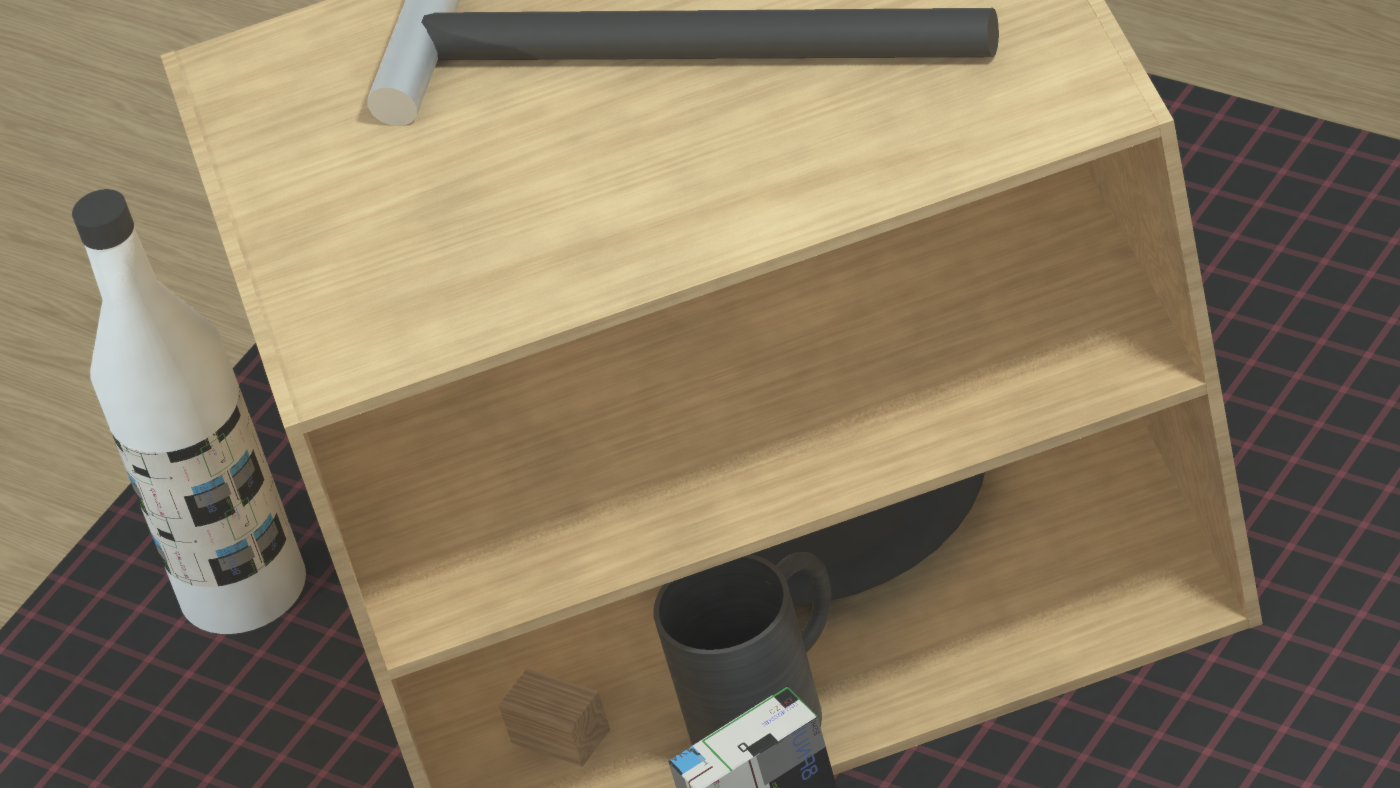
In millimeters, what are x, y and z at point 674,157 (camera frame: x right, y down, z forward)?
(-13, -120, 2529)

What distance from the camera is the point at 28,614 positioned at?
2924mm

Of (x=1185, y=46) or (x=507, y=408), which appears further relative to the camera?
(x=1185, y=46)

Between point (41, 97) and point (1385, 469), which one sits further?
point (41, 97)

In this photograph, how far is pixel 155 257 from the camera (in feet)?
15.119

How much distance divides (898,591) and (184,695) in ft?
1.361

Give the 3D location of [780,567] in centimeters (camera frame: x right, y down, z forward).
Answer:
(4.3, 9.4, 269.7)

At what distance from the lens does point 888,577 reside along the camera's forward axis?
276.7cm

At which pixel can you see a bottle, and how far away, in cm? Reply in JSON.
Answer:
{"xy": [185, 437], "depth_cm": 277.1}

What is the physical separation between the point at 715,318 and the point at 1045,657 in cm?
26.0

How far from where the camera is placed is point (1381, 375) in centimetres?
284.4

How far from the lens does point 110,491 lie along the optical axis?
439.4 centimetres

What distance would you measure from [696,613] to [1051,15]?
398mm

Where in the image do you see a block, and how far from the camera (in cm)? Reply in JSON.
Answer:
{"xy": [554, 717], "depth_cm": 272.7}

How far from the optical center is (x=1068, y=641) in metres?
2.735

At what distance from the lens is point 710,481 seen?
2618 mm

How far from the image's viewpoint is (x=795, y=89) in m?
2.548

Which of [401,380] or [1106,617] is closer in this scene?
[401,380]

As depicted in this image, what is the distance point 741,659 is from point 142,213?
6.900 feet
